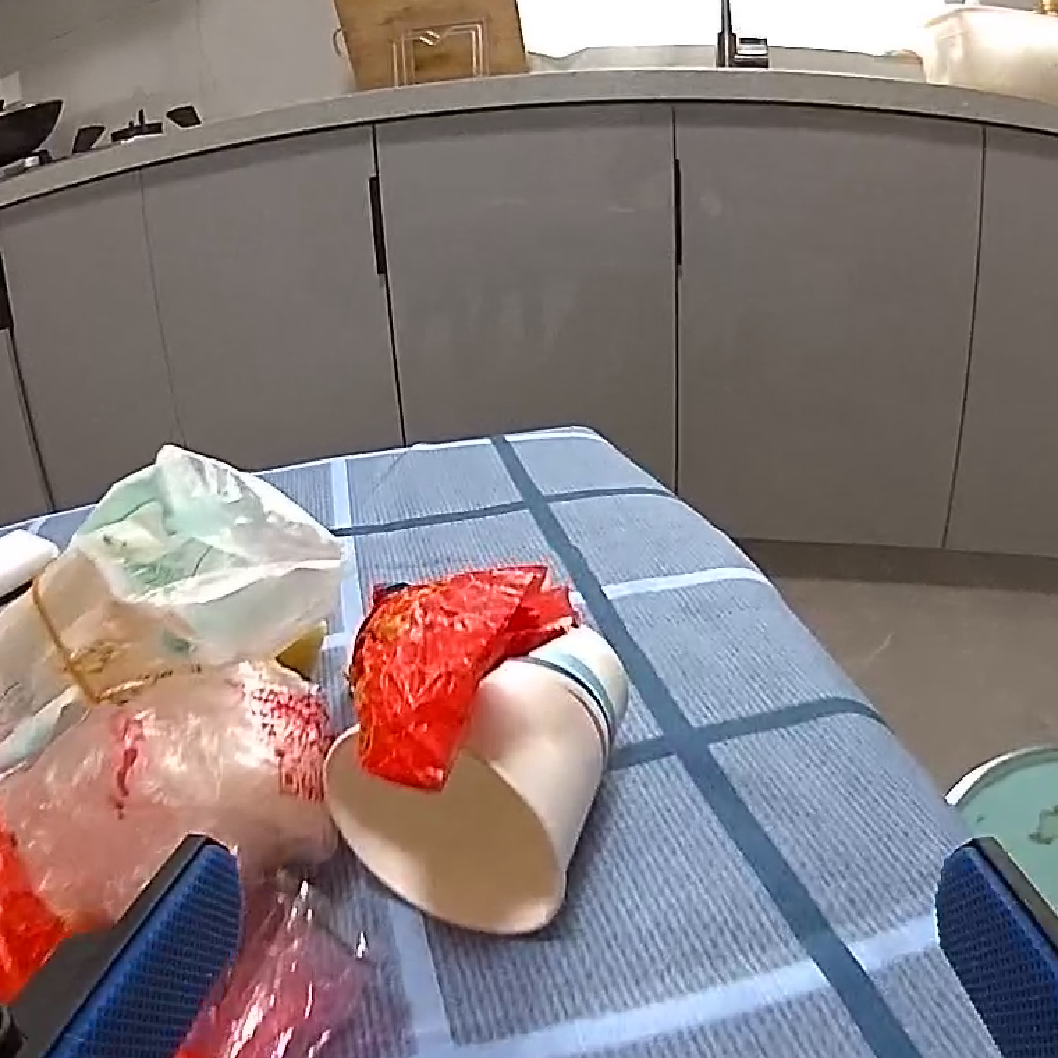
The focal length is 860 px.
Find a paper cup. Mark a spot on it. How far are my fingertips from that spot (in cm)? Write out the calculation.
Where the fingertips would meet: at (594, 843), depth ≈ 12.9 cm
Paper cup: at (480, 849), depth ≈ 21.3 cm
Ahead = object depth - fingertip depth = 21.3 - 12.9 = 8.4 cm
Right of the fingertips ≈ -2.8 cm
Down from the fingertips ≈ 2.6 cm
Total distance = √(ahead² + right² + down²) = √(8.4² + (-2.8)² + 2.6²) = 9.2 cm
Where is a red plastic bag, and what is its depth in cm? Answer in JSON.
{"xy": [426, 649], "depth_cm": 19.0}
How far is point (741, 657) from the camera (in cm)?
33.5
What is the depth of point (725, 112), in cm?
98.9
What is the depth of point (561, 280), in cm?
115.0
